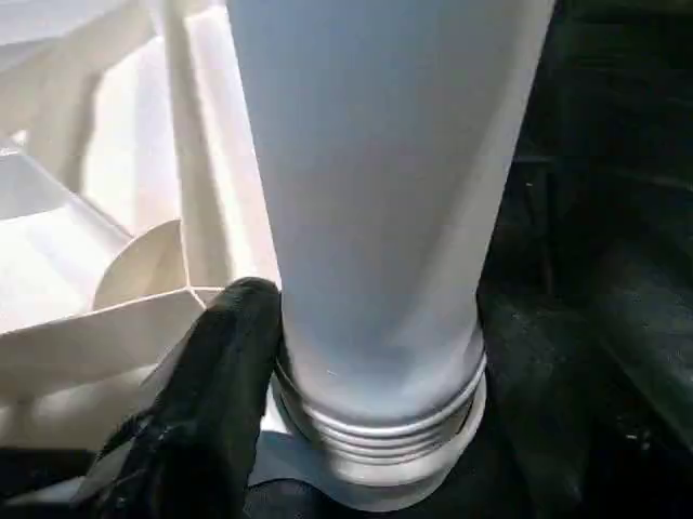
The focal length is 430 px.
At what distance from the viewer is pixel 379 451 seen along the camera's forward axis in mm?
87

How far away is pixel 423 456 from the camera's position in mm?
91

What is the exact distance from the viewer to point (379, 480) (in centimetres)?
9.0

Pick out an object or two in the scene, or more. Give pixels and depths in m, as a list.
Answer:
- socket [380, 477]: 0.089 m

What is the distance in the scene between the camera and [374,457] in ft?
0.289
